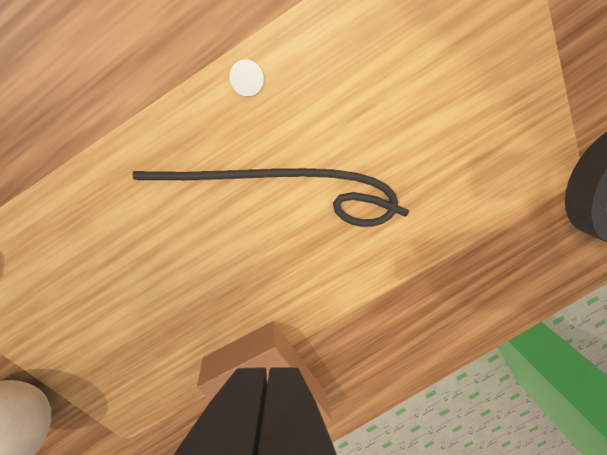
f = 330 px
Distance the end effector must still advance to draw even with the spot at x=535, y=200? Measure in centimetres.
Looks like 19.9 centimeters.
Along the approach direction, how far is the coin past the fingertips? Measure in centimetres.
Still 16.2 centimeters.
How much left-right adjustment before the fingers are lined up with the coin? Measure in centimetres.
My estimate is 2.7 centimeters to the left.
